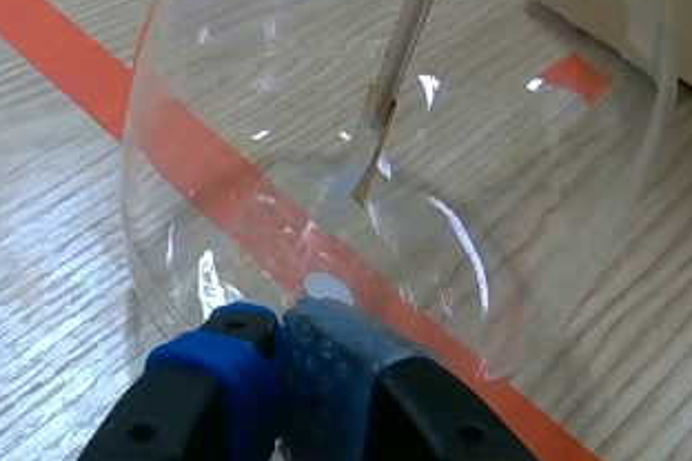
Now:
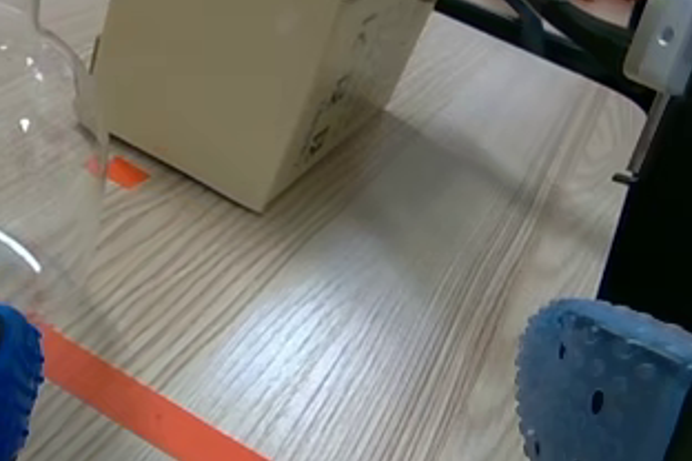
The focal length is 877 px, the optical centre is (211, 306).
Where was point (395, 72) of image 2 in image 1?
out of view
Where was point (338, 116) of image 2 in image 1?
out of view
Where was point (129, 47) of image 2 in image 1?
out of view
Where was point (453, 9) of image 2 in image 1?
out of view
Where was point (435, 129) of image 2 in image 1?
out of view
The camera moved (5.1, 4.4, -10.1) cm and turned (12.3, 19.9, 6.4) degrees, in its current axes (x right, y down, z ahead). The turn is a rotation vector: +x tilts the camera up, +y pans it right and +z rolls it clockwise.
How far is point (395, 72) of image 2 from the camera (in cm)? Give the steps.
Same point in image 1: out of view, so can't triangulate
Depth: about 48.1 cm
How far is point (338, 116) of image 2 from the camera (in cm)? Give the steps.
Same point in image 1: out of view, so can't triangulate
Depth: about 41.6 cm
